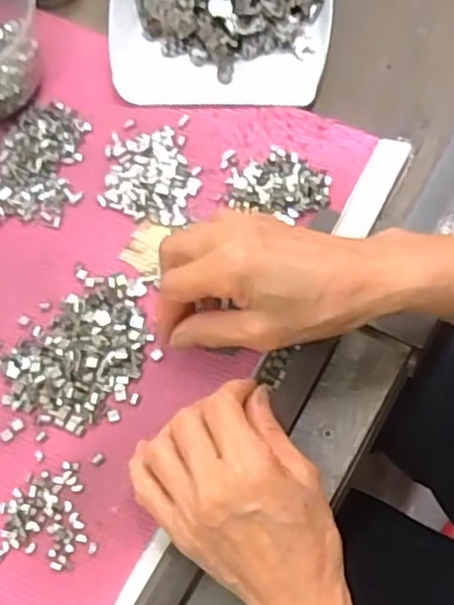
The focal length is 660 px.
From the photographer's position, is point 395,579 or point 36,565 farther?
point 395,579

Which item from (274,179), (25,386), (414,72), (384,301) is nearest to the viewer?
(384,301)

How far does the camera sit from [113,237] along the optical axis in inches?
18.12

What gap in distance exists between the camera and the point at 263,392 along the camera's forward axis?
1.212ft

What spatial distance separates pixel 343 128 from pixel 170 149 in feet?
0.391

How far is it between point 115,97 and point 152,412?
238 millimetres

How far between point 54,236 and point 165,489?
207mm

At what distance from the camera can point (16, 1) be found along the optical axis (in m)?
0.539

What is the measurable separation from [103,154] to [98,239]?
67mm

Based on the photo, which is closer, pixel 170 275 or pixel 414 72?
pixel 170 275

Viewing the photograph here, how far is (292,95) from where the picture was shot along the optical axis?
498mm

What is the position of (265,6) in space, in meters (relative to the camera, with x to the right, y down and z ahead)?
(0.029, -0.202, 0.509)

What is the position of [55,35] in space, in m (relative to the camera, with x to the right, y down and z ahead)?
(-0.125, -0.193, 0.550)

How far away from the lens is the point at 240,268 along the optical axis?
33.8cm

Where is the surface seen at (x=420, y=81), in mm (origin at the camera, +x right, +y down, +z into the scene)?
(139, -154, 499)

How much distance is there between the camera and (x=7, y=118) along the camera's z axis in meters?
0.513

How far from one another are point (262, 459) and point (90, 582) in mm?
130

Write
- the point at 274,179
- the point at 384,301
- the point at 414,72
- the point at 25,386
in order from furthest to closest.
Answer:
1. the point at 414,72
2. the point at 274,179
3. the point at 25,386
4. the point at 384,301

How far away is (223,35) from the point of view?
51.4 centimetres

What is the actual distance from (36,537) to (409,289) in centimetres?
24.8

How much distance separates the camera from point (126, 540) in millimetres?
363

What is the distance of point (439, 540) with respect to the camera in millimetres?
559

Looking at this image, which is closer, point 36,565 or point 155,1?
point 36,565
